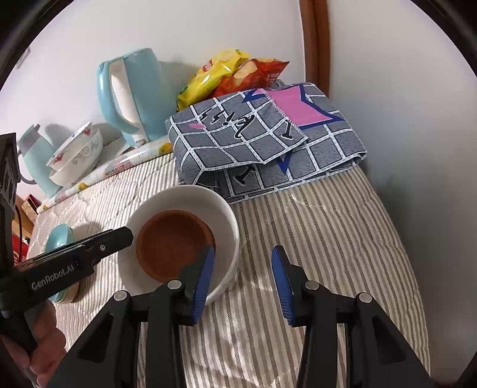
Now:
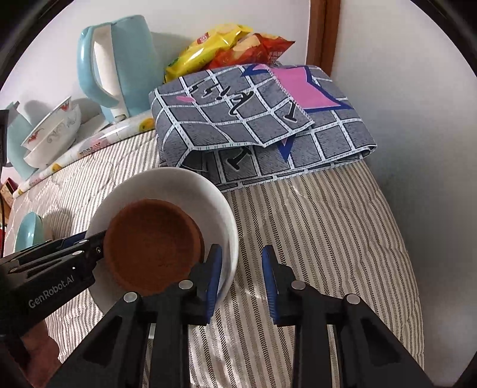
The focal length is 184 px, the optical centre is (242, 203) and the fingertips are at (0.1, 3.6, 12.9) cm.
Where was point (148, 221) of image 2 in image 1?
[171, 228]
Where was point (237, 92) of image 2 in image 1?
[240, 117]
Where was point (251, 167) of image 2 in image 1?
[255, 182]
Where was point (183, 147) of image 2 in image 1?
[197, 169]
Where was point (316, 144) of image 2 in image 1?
[311, 157]
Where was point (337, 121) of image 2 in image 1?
[329, 133]
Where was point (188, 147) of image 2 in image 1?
[201, 169]
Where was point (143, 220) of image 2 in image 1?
[167, 227]
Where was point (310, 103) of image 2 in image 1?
[304, 119]
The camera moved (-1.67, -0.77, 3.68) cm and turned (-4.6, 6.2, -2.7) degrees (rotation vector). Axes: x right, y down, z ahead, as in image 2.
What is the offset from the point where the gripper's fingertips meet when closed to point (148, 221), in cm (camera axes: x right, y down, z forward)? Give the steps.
Same point in image 1: (171, 228)
Lens distortion: too large to triangulate
Depth ≈ 12.6 cm
Right of the camera ≈ -7.1 cm
Down from the camera ≈ 1.4 cm
Offset = (right, down, depth) - fingertips = (-7.1, 1.4, 12.6) - (0.1, 3.6, 12.9) = (-7.2, -2.2, -0.3) cm
Is that point where the fingertips would close? no
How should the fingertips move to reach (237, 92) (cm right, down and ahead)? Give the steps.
Same point in image 1: (240, 117)
Lens distortion: too large to triangulate
Depth ≈ 20.5 cm
Right of the camera ≈ -0.6 cm
Down from the camera ≈ -14.1 cm
Offset = (right, down, depth) - fingertips = (-0.6, -14.1, 20.5) - (0.1, 3.6, 12.9) = (-0.7, -17.7, 7.6) cm
Is that point where the fingertips would close? no
